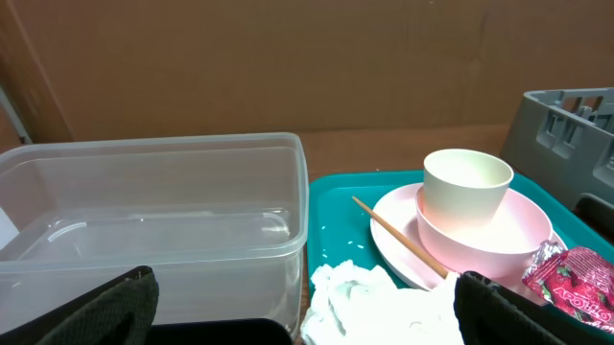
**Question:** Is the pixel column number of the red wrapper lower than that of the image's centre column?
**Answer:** no

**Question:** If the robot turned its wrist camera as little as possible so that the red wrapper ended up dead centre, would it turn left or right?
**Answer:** right

